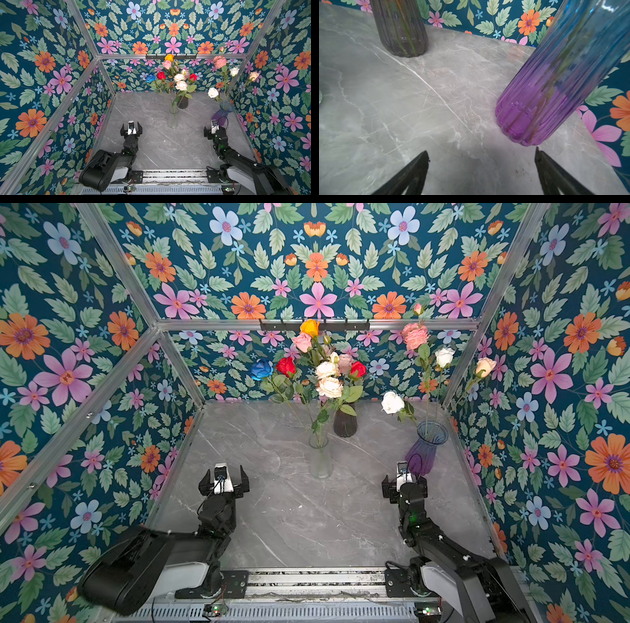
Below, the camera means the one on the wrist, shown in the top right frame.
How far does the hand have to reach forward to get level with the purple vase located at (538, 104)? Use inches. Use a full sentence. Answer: Along the tool axis, the purple vase located at (538, 104) sits beyond the tool tip by 2.3 inches.
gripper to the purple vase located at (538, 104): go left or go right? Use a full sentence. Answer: With respect to the fingers, the purple vase located at (538, 104) is located on the right.
